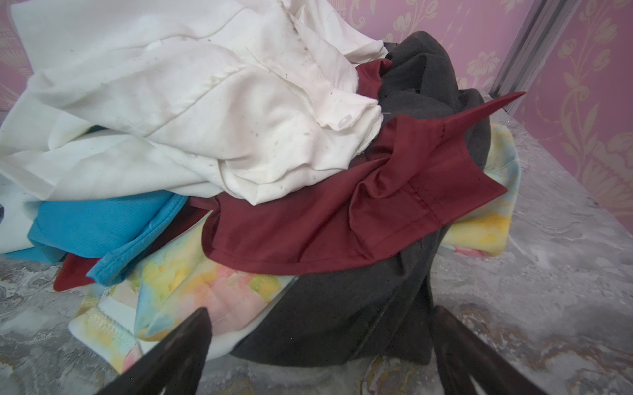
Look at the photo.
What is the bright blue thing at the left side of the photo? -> A piece of folded cloth
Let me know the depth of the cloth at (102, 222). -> 0.156 metres
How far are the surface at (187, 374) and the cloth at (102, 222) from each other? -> 0.136 metres
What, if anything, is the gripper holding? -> Nothing; its fingers are open and empty
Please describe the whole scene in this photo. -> Several pieces of fabric in different colours are heaped loosely on a grey, marble-patterned surface. Behind them is a pink surface with a pale floral pattern. Two dark, blurry gripper fingers reach in from the bottom edge.
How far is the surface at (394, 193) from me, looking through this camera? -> 0.161 metres
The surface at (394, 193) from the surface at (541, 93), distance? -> 0.377 metres
